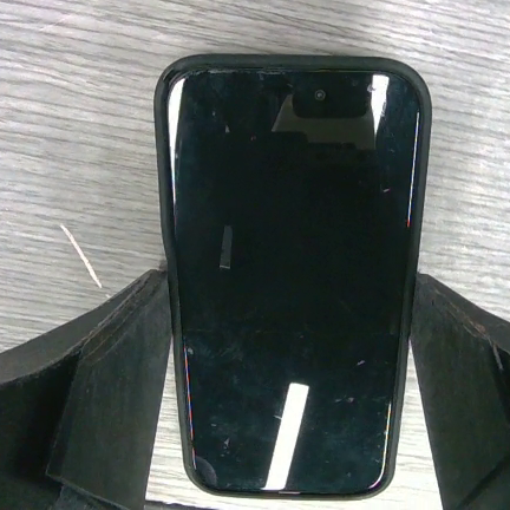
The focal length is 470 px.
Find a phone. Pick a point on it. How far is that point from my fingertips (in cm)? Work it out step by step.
Where the fingertips would meet: at (291, 286), depth ≈ 14.9 cm
Phone: at (294, 156), depth ≈ 12.9 cm
Ahead = object depth − fingertip depth = 12.9 − 14.9 = -2.0 cm
Right of the fingertips ≈ 0.1 cm
Down from the fingertips ≈ -3.8 cm
Distance = √(ahead² + right² + down²) = √((-2.0)² + 0.1² + (-3.8)²) = 4.3 cm
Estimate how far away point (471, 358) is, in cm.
9.3
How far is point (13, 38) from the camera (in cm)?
12.9
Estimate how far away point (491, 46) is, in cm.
13.2
